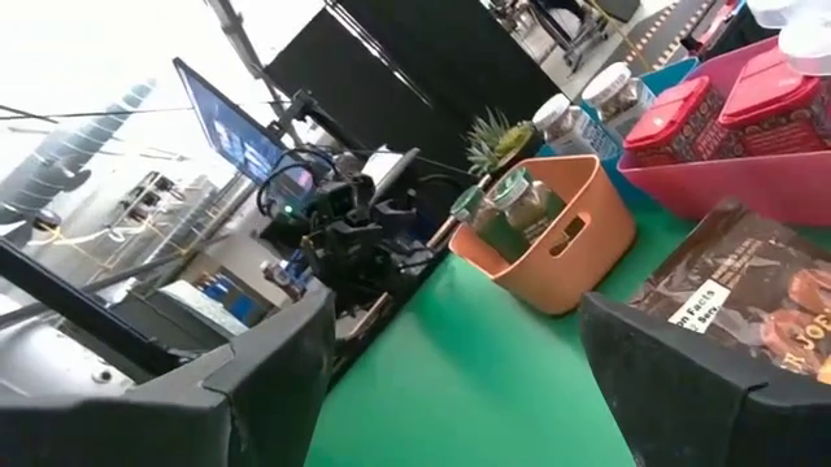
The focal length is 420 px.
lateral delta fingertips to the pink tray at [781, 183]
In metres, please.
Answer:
right 0.214 metres
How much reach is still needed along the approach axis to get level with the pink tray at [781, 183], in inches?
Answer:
6.4 inches
